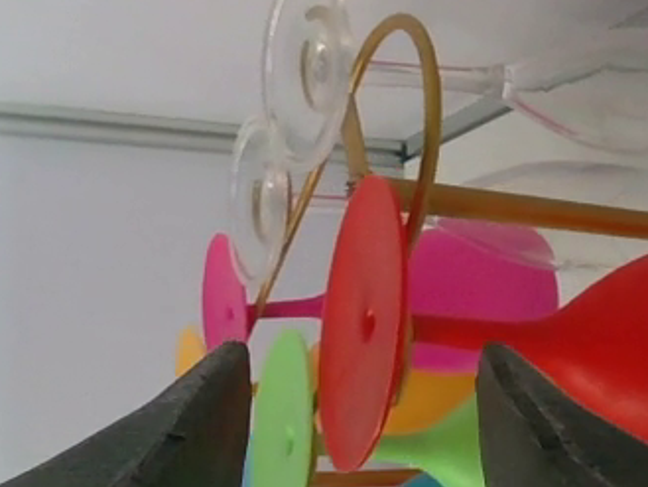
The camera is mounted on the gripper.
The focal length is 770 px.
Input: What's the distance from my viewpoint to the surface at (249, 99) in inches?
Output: 32.5 in
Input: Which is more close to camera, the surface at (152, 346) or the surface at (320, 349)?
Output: the surface at (320, 349)
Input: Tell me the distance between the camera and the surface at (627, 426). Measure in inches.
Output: 7.8 in
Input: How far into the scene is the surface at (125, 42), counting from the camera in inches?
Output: 26.3 in
